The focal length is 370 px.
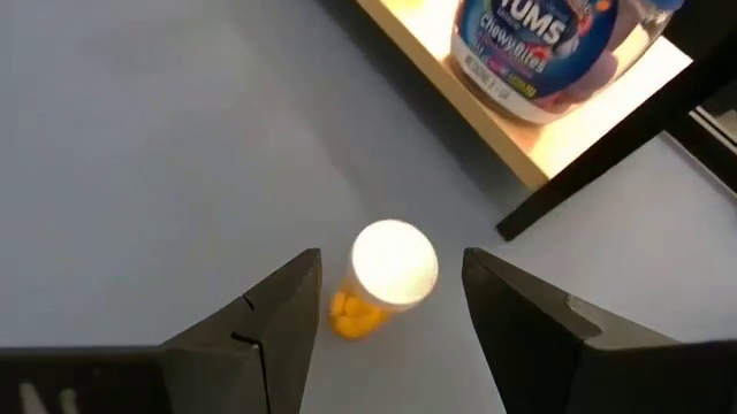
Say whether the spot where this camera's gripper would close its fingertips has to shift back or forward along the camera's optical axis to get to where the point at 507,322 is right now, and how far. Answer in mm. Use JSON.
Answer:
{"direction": "back", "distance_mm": 27}

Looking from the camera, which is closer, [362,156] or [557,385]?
[557,385]

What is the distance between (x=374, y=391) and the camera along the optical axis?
14.6 centimetres

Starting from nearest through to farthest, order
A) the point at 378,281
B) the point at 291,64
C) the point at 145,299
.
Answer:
the point at 378,281 → the point at 145,299 → the point at 291,64

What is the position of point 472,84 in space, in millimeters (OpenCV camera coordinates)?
(50, -56, 176)

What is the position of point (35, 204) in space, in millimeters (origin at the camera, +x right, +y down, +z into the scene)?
(-135, 0, 151)

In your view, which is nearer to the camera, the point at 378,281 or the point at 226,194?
the point at 378,281

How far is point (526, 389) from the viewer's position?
0.076 metres

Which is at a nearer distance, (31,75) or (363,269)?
(363,269)

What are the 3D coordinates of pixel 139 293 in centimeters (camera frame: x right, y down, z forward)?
(-8.7, 3.4, 14.4)

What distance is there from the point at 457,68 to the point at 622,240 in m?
0.141

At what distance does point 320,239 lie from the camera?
0.172 meters

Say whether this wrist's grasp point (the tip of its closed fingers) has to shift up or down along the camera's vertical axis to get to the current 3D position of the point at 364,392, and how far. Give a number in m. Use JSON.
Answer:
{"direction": "down", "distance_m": 0.054}

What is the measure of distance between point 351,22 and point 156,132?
0.496 feet

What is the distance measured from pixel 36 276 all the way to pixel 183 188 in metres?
0.061

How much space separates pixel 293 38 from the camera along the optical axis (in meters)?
0.236

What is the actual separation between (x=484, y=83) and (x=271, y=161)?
107 mm

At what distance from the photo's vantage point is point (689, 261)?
0.221 m

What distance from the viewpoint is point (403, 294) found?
0.102m

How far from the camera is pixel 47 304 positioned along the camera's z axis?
135 millimetres

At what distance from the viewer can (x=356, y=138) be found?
0.207 meters

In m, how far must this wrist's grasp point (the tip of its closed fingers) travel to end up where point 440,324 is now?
0.069

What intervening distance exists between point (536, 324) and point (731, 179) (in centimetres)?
31.1

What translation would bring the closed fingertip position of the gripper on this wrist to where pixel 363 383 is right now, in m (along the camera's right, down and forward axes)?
(-0.012, 0.051, 0.037)

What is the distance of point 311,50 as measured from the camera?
0.235m

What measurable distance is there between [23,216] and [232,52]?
13.1cm

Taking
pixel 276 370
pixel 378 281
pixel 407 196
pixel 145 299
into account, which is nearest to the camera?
pixel 276 370
